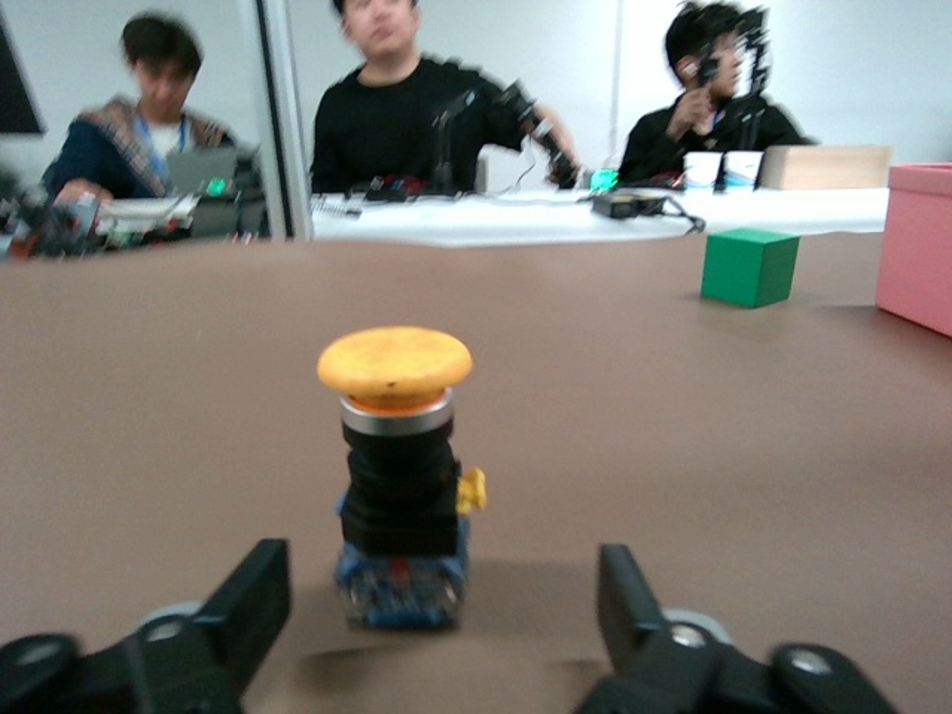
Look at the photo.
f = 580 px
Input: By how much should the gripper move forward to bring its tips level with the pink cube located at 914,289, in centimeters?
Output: 23.3
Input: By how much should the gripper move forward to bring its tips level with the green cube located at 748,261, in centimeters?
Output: 27.0
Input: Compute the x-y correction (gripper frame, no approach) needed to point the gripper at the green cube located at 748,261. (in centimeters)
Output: right by 20.8; up by 11.4
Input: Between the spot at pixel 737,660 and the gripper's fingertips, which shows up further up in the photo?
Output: the gripper's fingertips
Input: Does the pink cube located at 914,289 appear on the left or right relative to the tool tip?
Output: right
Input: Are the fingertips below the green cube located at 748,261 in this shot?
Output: yes
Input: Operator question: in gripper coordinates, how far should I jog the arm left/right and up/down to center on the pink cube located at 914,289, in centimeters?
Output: right by 30.4; up by 9.3
